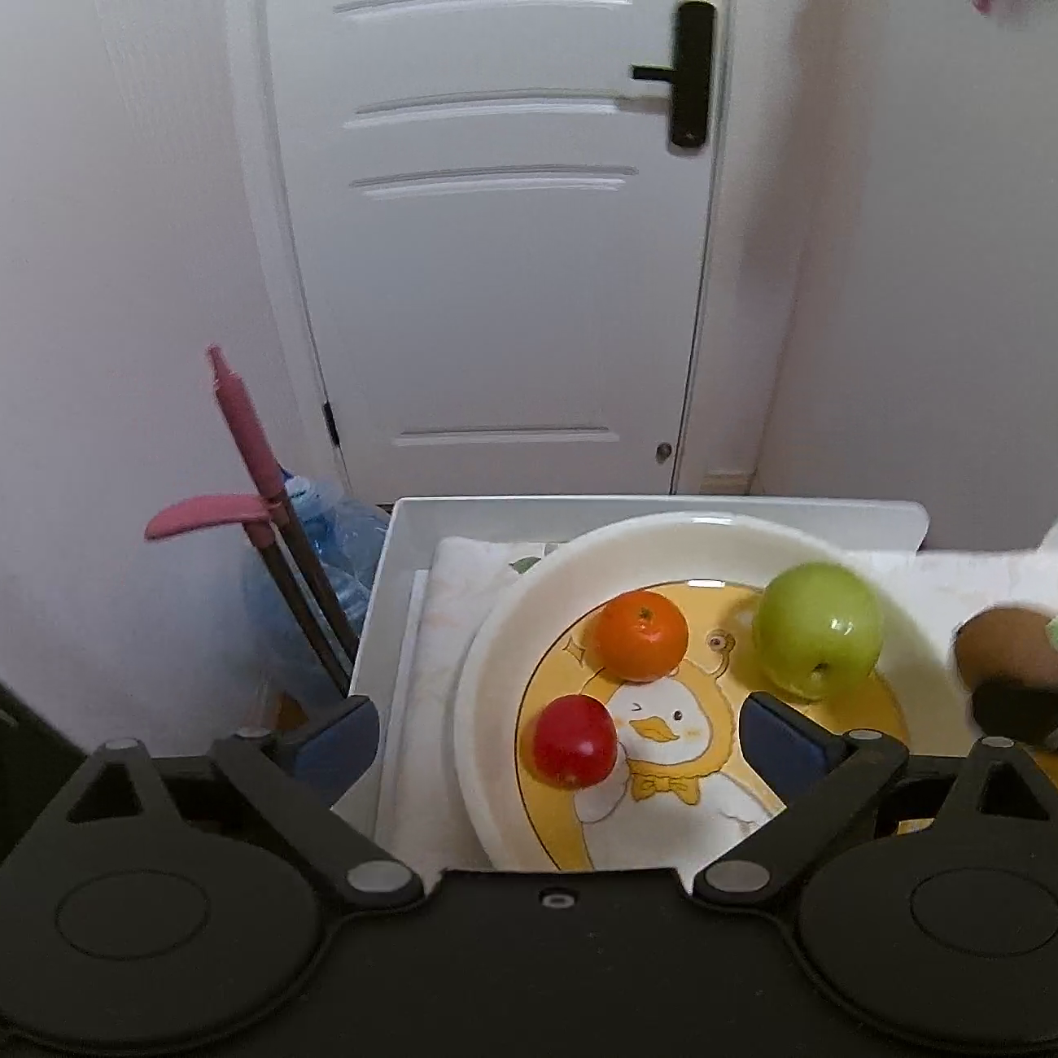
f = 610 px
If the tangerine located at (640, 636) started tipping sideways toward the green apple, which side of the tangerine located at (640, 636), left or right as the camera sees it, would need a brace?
Right
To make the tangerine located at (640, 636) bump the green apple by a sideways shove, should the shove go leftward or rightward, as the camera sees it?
Rightward
